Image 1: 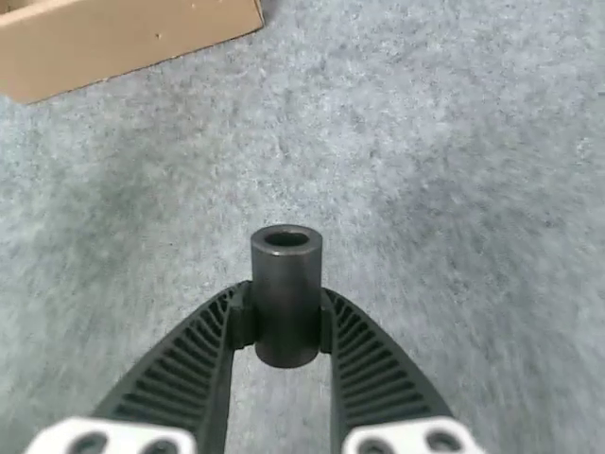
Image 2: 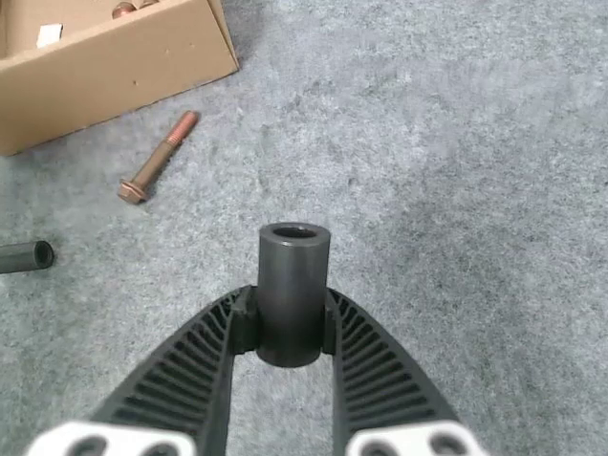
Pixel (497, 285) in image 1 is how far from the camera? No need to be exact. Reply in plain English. The range from the camera to pixel (497, 285) in image 1 is 237 millimeters.
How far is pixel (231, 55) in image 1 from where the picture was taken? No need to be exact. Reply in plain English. Along the camera's viewing axis, pixel (231, 55) in image 1 is 297 millimeters out.
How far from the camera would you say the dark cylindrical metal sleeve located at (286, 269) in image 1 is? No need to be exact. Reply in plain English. Relative to the camera, the dark cylindrical metal sleeve located at (286, 269) in image 1 sits at a depth of 115 millimeters.
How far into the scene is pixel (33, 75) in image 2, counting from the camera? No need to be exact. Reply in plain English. Along the camera's viewing axis, pixel (33, 75) in image 2 is 263 millimeters out.
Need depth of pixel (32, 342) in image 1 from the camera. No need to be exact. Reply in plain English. From where the picture was taken, pixel (32, 342) in image 1 is about 261 millimeters away.
